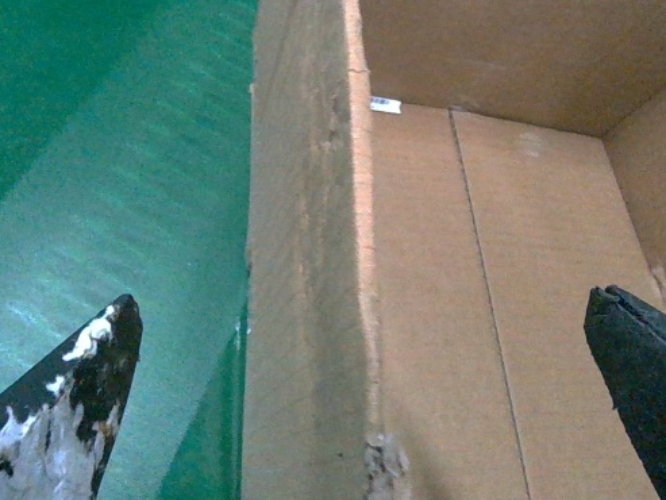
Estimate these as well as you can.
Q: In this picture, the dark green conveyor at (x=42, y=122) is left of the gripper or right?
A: Hmm, left.
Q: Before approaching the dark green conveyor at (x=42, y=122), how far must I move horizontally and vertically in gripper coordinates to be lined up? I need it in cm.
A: It's 18.4 centimeters left and 6.8 centimeters down in the gripper's frame.
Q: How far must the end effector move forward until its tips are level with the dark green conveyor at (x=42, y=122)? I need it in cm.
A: The dark green conveyor at (x=42, y=122): 24.4 centimeters.
